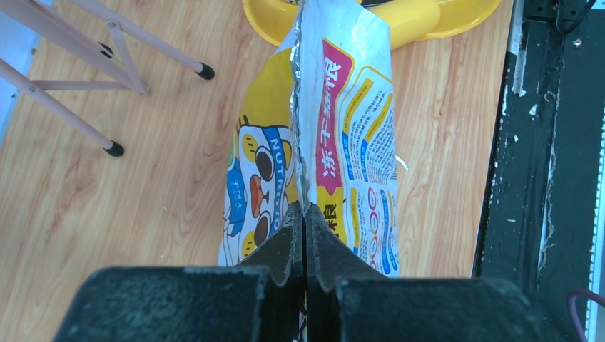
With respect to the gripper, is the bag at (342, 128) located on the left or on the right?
My answer: right.
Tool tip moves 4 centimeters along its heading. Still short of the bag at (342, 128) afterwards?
yep
